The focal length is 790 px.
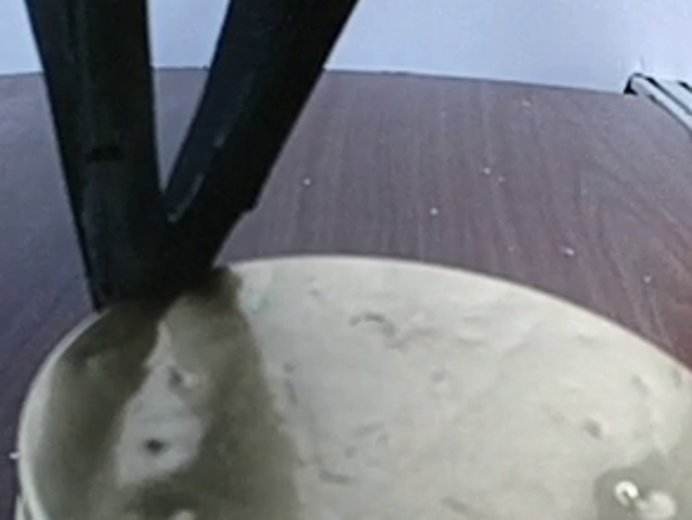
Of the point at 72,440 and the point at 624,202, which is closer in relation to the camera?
the point at 72,440

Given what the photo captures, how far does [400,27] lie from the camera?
0.581 meters

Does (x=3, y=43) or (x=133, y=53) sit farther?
(x=3, y=43)

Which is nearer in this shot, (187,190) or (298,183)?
(187,190)

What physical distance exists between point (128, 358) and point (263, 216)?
22.8 cm

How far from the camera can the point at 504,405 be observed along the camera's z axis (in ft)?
0.269

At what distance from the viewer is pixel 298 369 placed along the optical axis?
8.6 centimetres

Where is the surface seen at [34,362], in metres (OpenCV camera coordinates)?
(-0.089, 0.027, 0.214)

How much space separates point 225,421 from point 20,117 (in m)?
0.432

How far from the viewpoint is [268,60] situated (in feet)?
0.362

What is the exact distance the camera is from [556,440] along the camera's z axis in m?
0.077

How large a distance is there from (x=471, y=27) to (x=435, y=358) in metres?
0.536

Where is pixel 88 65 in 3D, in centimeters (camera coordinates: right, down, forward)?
(-2.8, -2.2, 8.4)

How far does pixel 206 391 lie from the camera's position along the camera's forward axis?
0.265 feet

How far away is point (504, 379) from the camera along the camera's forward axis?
8.6cm

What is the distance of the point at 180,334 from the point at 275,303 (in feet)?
0.044

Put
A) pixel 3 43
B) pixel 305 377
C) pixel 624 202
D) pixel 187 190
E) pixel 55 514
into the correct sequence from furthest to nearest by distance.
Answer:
pixel 3 43 → pixel 624 202 → pixel 187 190 → pixel 305 377 → pixel 55 514

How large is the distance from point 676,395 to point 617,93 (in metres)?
0.516

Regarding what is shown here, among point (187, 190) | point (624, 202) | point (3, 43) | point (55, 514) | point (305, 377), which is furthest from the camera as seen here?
point (3, 43)

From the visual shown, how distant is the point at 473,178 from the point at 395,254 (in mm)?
95

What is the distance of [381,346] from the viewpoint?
0.091 m

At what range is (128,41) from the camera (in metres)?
0.087

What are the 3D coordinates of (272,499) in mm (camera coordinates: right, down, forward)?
(-6, 21, 67)
